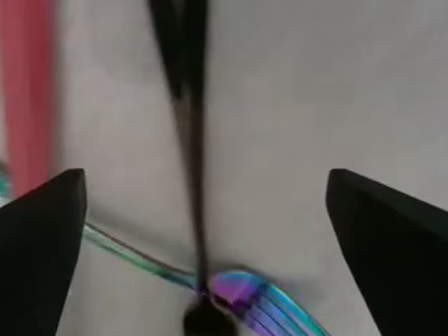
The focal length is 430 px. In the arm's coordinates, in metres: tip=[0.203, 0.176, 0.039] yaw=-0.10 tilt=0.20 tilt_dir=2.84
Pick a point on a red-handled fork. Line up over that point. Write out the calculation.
Red-handled fork: at (23, 57)
Where the gripper would land: (226, 109)
Offset right in the picture: about -0.084 m
Offset up in the picture: about 0.021 m
Picture right, in the arm's axes = (cos(yaw), sin(yaw)) = (cos(-0.10), sin(-0.10)) = (0.995, -0.100)
Picture up, in the arm's axes = (-sin(yaw), cos(yaw)) = (0.100, 0.995)
Move = offset right * picture right + offset up * picture up = -0.084 * (0.995, -0.100) + 0.021 * (0.100, 0.995) = (-0.081, 0.029) m
Target = tip + move = (0.203, 0.176) + (-0.081, 0.029) = (0.122, 0.205) m
Length of the move = sqrt((-0.081)^2 + 0.029^2) = 0.086 m
Already lined up (within 0.02 m)? 0.086 >= 0.02, so no
